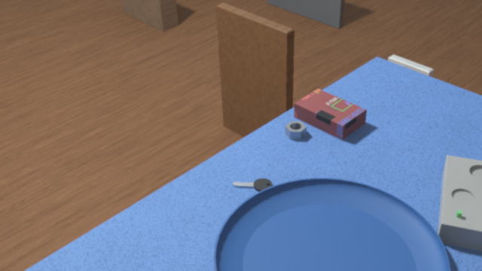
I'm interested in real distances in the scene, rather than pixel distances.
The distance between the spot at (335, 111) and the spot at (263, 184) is 16.5 cm.
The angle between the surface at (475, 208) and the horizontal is 0°.
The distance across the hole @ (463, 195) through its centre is 2.5 cm.
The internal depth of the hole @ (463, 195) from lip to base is 0.3 cm.
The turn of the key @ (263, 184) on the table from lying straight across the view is 15°.
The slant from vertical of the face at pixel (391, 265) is 90°.
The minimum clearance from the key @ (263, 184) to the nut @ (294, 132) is 9.4 cm.
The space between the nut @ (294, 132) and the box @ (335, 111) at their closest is 1.6 cm.
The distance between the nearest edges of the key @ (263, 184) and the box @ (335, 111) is 13.2 cm.
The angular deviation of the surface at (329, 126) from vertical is 0°.
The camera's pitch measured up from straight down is 54°.
